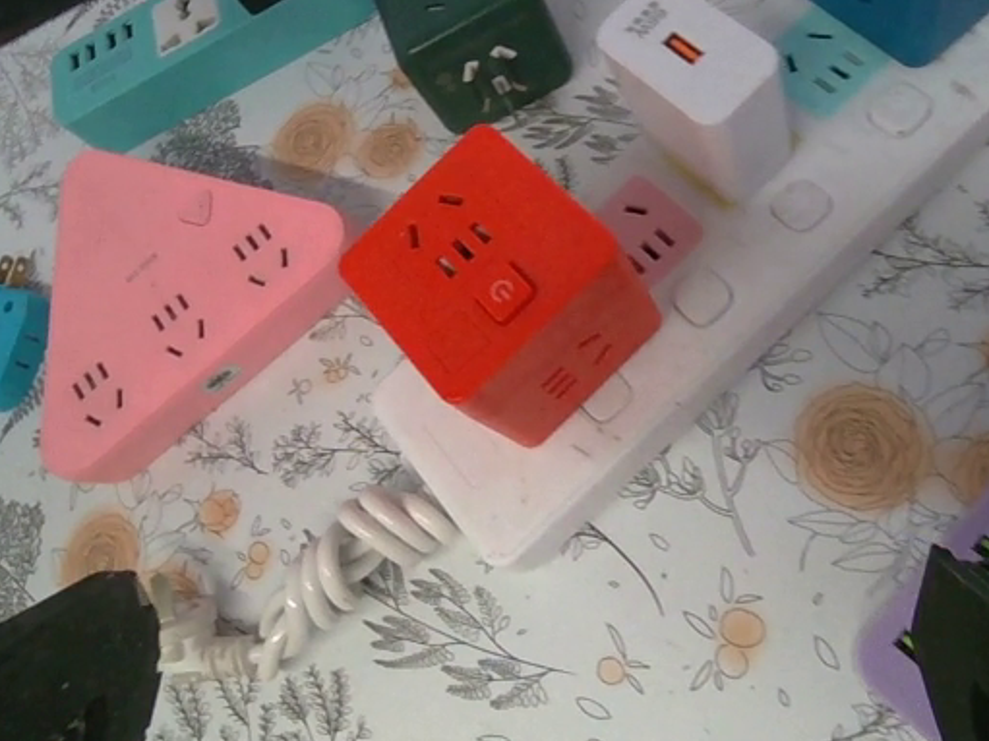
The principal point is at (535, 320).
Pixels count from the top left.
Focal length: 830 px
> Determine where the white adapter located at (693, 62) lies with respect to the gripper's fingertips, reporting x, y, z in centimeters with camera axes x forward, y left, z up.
12.9, -4.1, 10.4
